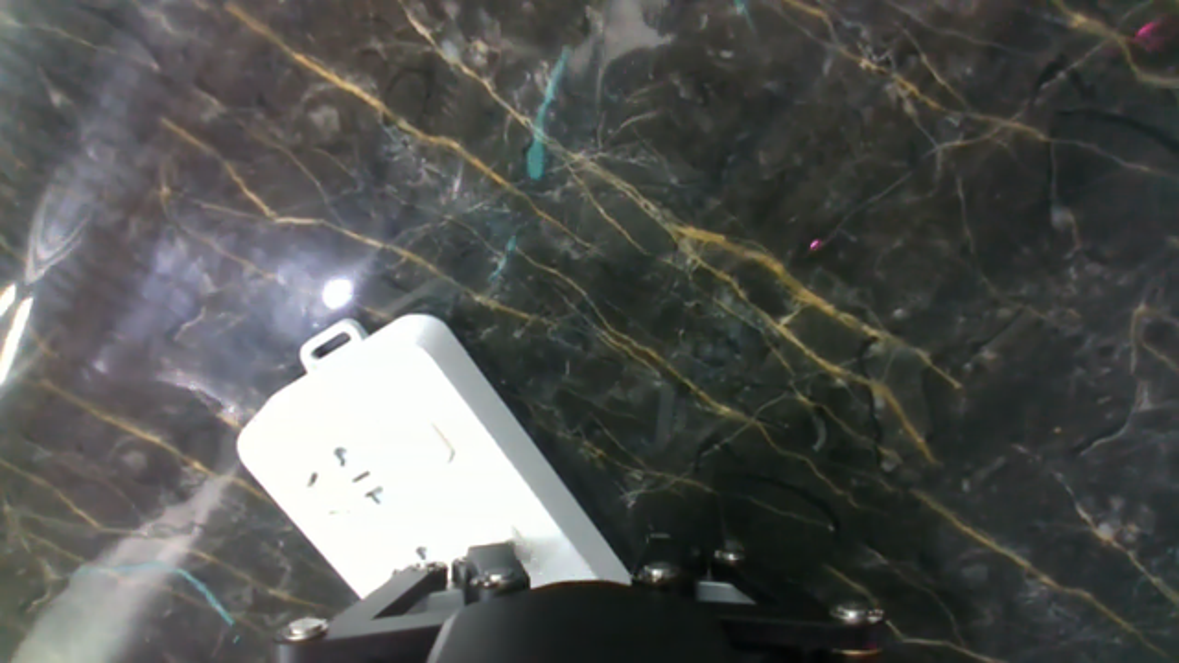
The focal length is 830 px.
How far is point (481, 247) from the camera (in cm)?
25.8
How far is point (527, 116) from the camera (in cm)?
24.2
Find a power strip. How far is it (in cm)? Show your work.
Location: (387, 448)
Opposite edges: (331, 563), (519, 424)
Span in pixels = sqrt((519 - 331)^2 + (563 - 424)^2) = 234 px
Actual span: about 7.6 cm
Depth = focal length * actual span / span in pixels = 830 * 7.6 / 234 = 27.0 cm
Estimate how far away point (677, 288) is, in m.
0.26
